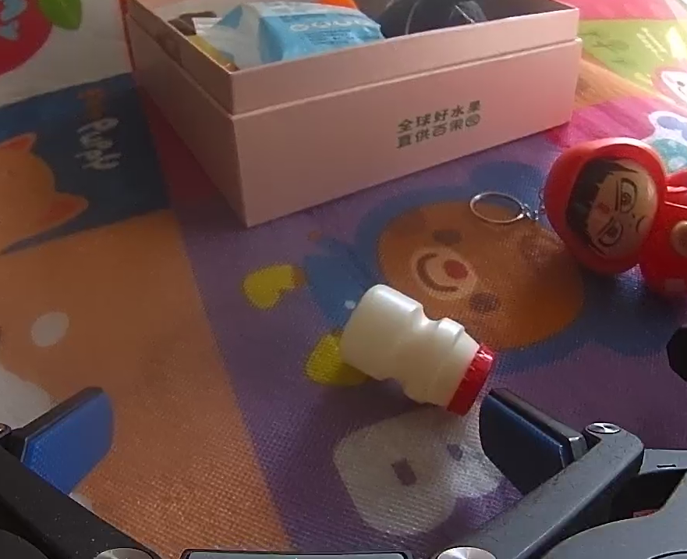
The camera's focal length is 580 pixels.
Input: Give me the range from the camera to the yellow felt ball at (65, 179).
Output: no yellow felt ball in view
